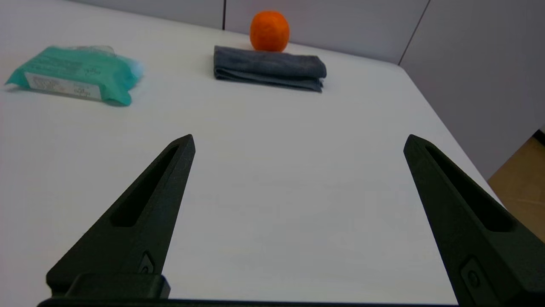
Input: How far are point (306,238) and point (283,278) from each other (cm)?
Output: Straight line: 4.1 cm.
Input: Determine the distance from point (411,232) to point (368,96). Measure in cm.
Output: Roughly 27.4 cm in a straight line.
Input: How far away does point (450,97) sit from the point where this was shot (cm)?
Output: 67.4 cm, roughly.
Input: how much deeper in the frame is point (240,124) than point (283,278)
Measure in cm.
Output: 14.0 cm more distance.
Input: Which is farther out, point (230,149) or point (368,96)?
Output: Point (368,96), I'd say.
Input: What's the distance from my viewpoint to point (411,232) (cm)?
Output: I'd estimate 25.3 cm.
Input: Estimate how far from the lens point (306,238) is. Measure in cm.
Output: I'd say 23.0 cm.
